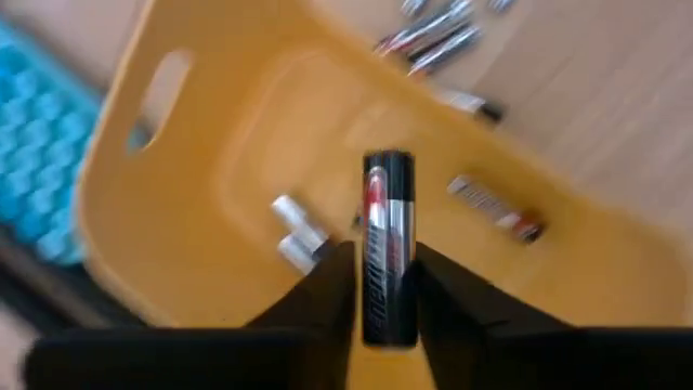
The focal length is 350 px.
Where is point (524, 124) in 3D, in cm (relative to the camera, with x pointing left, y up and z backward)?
(-8.9, 3.8, -17.7)

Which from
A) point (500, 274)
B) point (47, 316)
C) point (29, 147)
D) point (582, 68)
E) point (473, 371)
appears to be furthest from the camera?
point (47, 316)

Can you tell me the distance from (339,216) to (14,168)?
0.686ft

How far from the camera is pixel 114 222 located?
0.159 m

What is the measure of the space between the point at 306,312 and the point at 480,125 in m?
0.150

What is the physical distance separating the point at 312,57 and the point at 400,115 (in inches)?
2.27

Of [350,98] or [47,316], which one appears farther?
[47,316]

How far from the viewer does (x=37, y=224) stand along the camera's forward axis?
22.4 cm

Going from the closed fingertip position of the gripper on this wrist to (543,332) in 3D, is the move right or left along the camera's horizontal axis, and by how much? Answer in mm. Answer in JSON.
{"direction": "right", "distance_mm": 20}

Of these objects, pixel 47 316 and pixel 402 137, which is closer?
pixel 402 137

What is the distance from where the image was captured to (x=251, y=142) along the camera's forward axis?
20.5 cm

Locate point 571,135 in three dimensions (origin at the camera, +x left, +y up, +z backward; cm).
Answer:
(-11.1, 3.1, -17.4)

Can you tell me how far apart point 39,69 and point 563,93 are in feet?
0.961

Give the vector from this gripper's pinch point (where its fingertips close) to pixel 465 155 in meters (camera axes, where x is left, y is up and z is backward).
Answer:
(-0.051, 0.042, -0.075)

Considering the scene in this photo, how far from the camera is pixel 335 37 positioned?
183 mm

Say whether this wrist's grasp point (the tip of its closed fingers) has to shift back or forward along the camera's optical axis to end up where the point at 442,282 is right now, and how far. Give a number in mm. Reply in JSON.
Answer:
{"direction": "back", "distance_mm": 31}

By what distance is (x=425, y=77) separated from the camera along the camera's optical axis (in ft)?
0.598

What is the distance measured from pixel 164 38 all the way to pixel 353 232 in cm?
13.1

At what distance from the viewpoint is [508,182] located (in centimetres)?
18.3

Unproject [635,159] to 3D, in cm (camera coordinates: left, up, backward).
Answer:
(-14.0, 1.9, -17.0)

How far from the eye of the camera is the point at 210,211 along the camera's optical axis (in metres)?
0.207

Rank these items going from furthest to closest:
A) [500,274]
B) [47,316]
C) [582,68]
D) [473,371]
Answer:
[47,316] → [500,274] → [582,68] → [473,371]

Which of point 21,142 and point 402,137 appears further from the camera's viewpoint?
point 21,142

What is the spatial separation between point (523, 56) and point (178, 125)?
0.570 feet

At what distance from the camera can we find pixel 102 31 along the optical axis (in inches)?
8.57

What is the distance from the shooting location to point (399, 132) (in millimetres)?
189

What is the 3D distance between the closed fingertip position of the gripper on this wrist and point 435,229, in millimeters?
94
